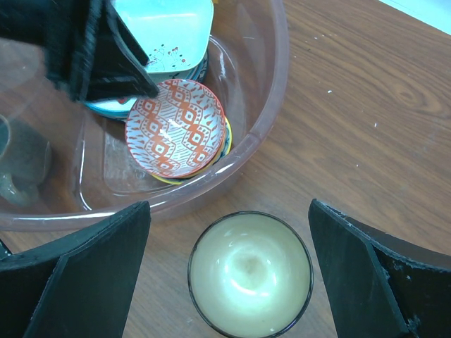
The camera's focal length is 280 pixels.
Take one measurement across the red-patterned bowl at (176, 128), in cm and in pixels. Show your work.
Real size ≈ 11.6 cm
Edges: (136, 160), (216, 98)
Apparent size = √((216 - 136)² + (160 - 98)²) = 101 px
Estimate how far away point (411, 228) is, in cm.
35.8
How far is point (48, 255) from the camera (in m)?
0.07
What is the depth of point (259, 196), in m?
0.38
